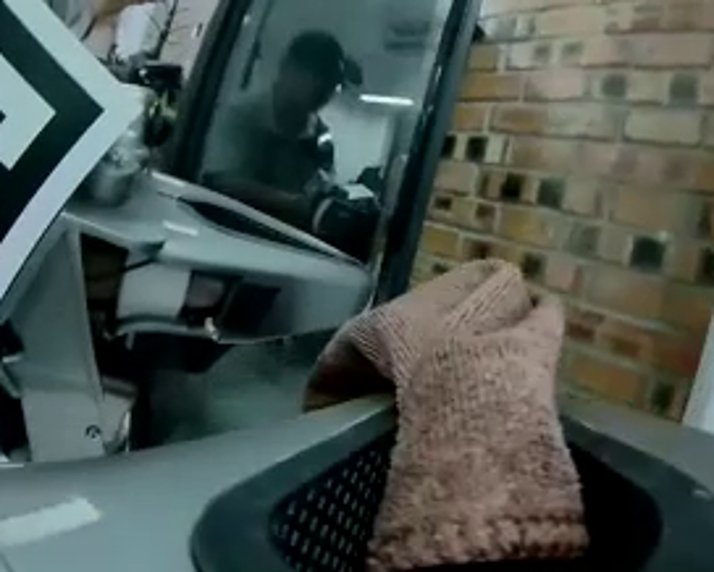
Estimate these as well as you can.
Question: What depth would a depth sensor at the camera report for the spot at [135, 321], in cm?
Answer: 13.0 centimetres

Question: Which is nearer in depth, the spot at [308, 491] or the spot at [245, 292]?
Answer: The spot at [308, 491]

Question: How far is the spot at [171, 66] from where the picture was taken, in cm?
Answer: 198.8 centimetres

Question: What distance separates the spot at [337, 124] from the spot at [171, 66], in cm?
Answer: 199.9 centimetres

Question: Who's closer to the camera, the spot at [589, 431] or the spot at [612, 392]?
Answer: The spot at [589, 431]

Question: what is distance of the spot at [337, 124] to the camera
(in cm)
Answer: 54.5 centimetres

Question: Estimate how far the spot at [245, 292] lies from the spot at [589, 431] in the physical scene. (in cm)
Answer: 11.0 centimetres

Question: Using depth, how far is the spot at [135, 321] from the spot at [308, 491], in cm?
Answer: 8.5 centimetres

